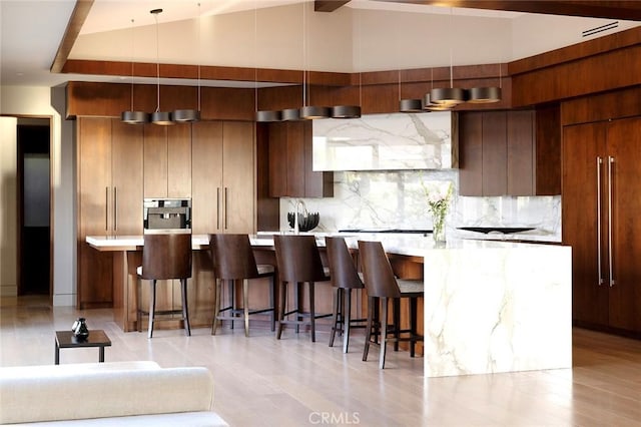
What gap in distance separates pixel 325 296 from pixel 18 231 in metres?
5.69

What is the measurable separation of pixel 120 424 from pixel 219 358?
13.0 ft

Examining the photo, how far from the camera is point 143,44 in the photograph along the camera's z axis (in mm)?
9406

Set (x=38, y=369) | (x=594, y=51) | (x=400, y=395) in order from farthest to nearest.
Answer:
1. (x=594, y=51)
2. (x=400, y=395)
3. (x=38, y=369)

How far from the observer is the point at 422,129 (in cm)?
998

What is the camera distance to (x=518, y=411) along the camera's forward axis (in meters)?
4.96

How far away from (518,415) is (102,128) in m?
6.73

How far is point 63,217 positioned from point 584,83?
20.2 ft

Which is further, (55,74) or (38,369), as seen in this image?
(55,74)

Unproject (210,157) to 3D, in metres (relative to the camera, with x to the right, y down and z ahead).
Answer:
(-1.33, -0.67, 10.62)

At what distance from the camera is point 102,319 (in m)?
9.23

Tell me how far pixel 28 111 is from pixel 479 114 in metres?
5.28

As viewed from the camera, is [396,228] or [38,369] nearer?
[38,369]

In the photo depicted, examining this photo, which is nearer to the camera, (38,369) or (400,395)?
(38,369)

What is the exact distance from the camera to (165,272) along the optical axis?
7746 millimetres

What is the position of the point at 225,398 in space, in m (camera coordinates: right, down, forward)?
(-0.57, 1.11, 5.27)

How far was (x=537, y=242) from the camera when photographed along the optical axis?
926 centimetres

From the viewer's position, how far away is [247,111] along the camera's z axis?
10.6 m

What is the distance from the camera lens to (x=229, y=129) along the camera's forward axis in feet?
35.1

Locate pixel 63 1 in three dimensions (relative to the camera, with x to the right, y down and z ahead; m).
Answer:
(-1.81, -1.50, 6.19)

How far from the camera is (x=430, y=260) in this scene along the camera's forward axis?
19.7 ft

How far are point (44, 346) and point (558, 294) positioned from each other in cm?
420

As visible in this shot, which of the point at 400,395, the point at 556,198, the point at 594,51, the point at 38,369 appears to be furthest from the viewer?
the point at 556,198
